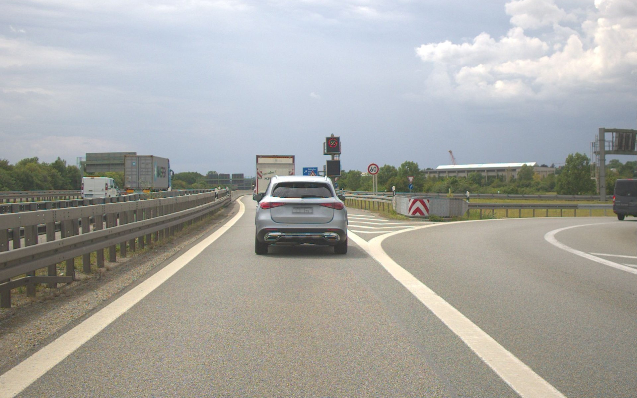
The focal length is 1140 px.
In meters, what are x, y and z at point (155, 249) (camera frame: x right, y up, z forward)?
(-3.55, -1.20, 25.11)

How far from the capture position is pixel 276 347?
10.4 metres

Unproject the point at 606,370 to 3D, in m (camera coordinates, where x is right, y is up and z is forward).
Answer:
(2.32, -1.39, 9.09)

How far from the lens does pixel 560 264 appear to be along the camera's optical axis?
20.8 metres

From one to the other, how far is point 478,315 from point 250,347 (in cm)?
349

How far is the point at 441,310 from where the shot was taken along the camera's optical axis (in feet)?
43.2

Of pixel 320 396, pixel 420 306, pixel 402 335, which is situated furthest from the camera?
pixel 420 306

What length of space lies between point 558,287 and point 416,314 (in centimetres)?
392

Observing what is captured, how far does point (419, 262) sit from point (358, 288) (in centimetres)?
514

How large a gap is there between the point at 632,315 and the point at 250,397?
635 cm

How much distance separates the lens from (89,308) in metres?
13.8

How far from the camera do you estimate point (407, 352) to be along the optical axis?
1015 cm

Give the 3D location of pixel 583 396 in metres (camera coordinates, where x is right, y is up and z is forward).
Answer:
(1.88, -1.41, 7.98)

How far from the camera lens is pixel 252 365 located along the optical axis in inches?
363

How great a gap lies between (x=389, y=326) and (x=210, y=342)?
214 centimetres

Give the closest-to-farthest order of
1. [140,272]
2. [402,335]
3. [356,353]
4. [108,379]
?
[108,379] → [356,353] → [402,335] → [140,272]

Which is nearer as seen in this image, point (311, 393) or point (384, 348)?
point (311, 393)

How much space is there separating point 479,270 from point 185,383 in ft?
36.4

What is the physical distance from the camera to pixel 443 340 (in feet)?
35.1

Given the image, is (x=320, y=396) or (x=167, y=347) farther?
(x=167, y=347)

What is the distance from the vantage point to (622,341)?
10.9m

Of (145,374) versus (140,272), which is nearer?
(145,374)

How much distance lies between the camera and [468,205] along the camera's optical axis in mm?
52976
